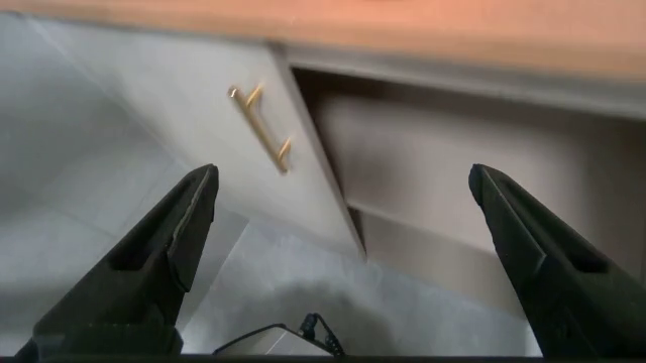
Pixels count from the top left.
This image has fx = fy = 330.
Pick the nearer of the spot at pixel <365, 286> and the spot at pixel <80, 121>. the spot at pixel <80, 121>
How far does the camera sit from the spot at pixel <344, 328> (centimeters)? Around 86.6 centimeters.
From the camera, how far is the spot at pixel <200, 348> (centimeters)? The depth is 96.3 centimeters.
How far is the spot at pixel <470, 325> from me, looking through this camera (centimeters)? Around 77.8 centimeters.
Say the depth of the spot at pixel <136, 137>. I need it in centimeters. Roughly 62.6 centimeters from the viewpoint.
